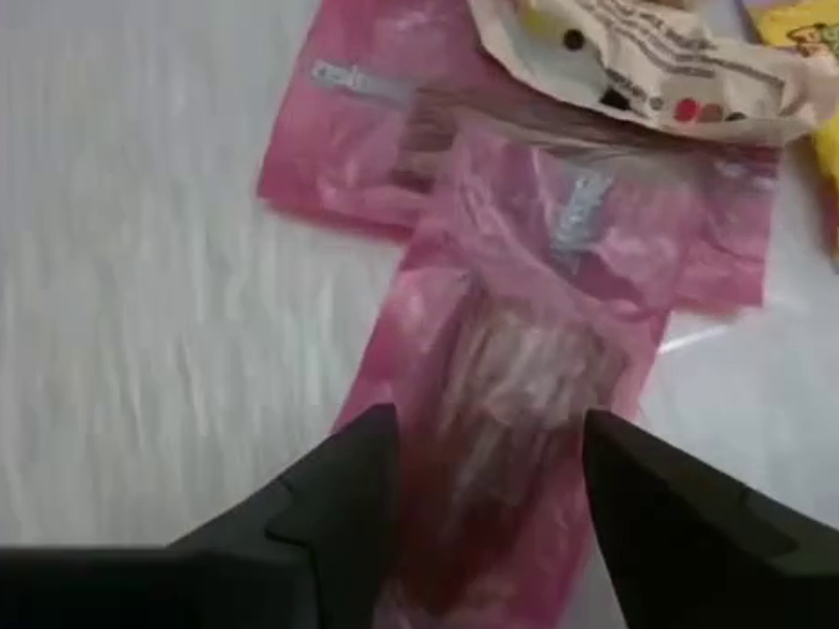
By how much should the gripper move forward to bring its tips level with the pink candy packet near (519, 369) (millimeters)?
9

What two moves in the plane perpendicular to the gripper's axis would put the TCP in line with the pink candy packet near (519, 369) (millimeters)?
5 right, then 7 up

